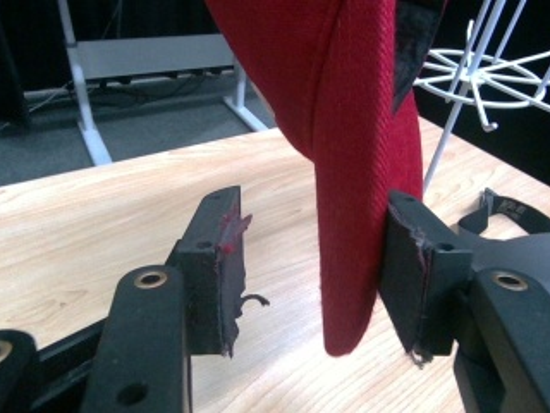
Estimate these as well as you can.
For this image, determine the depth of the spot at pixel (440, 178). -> 55.4 cm
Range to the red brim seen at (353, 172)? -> 9.1 cm
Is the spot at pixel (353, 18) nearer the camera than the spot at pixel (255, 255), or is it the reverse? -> The spot at pixel (353, 18)
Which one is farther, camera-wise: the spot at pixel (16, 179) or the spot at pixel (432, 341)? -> The spot at pixel (16, 179)
